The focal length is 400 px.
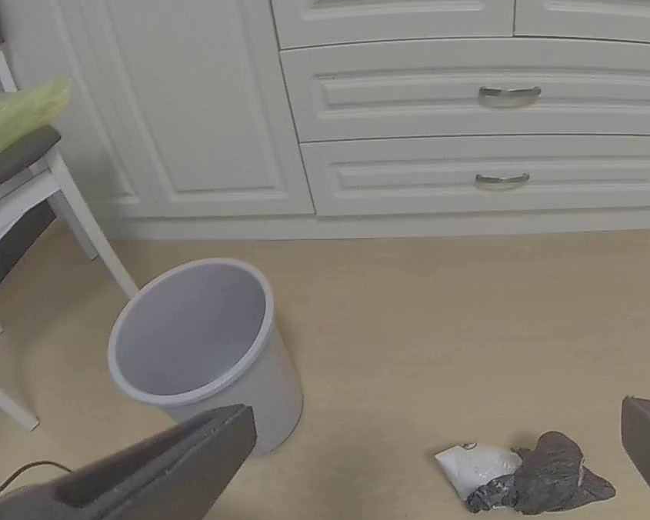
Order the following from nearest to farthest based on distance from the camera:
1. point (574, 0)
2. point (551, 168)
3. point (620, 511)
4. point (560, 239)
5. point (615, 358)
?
point (620, 511) < point (574, 0) < point (615, 358) < point (551, 168) < point (560, 239)

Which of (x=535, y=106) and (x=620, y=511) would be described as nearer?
(x=620, y=511)

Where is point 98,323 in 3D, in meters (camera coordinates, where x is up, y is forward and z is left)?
(-0.152, 0.896, 0.527)

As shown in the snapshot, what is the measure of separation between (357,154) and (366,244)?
23.0 centimetres

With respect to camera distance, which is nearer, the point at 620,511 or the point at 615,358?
the point at 620,511

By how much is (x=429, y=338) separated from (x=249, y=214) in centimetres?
49.5

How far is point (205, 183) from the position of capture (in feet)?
2.93

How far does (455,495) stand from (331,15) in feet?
2.45

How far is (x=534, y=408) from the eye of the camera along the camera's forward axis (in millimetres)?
552

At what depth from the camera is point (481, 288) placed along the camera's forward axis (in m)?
0.75

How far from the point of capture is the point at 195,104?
0.75 meters

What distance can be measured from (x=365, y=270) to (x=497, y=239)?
0.998ft

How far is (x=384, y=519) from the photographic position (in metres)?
0.50

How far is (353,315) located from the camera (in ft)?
2.54

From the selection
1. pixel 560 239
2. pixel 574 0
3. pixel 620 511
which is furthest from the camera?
pixel 560 239

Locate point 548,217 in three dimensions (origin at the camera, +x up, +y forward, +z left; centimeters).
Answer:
(8.6, 76.4, -47.8)

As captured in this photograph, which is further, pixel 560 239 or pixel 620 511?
pixel 560 239

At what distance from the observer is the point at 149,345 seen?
58.2 centimetres

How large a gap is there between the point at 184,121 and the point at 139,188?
9.82 inches

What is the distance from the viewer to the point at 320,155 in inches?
30.49

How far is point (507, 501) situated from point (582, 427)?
182 millimetres

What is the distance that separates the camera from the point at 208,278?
60.6 cm

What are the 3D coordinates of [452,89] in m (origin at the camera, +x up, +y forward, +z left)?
(0.292, 0.616, -0.211)
